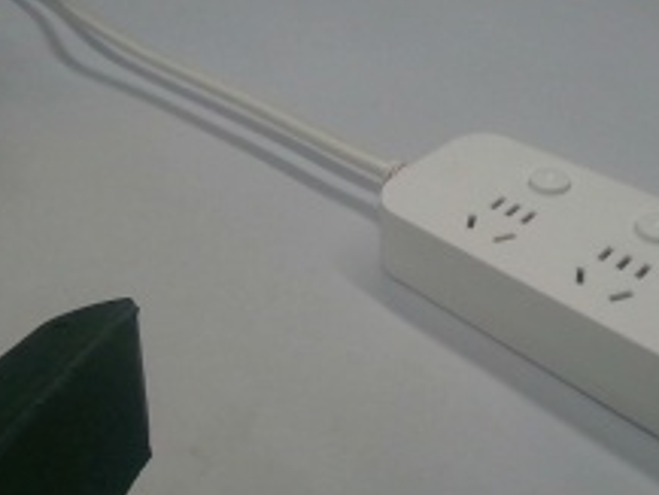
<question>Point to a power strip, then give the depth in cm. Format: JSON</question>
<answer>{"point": [627, 286], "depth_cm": 19.0}</answer>
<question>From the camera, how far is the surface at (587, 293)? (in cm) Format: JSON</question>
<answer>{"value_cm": 18.9}</answer>
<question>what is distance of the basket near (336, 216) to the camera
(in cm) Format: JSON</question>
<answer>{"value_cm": null}</answer>
